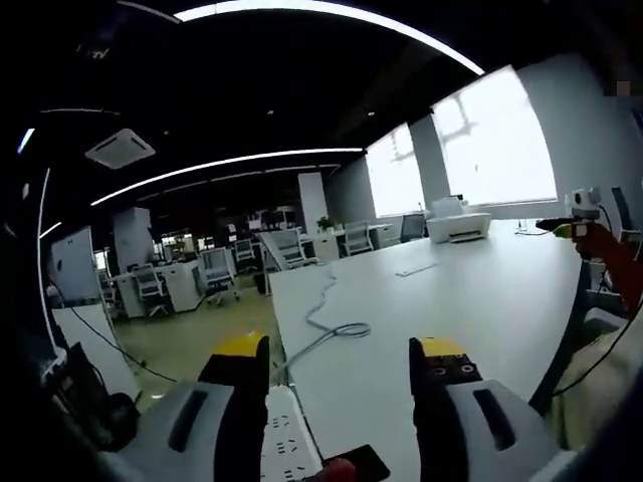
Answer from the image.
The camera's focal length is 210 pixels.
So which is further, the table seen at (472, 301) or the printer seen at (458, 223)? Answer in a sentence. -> In this photo, of the table seen at (472, 301) and the printer seen at (458, 223), the more distant one is the printer.
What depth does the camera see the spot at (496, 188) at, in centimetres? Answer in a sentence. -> Measured from the camera, the spot at (496, 188) is 219.7 centimetres away.
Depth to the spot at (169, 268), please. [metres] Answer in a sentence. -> The spot at (169, 268) appears at a camera distance of 2.490 metres.
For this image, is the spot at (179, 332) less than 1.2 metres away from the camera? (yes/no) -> no
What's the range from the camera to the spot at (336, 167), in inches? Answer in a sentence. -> The spot at (336, 167) appears at a camera distance of 228.7 inches.
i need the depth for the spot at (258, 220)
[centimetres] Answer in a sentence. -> The spot at (258, 220) appears at a camera distance of 510.0 centimetres.
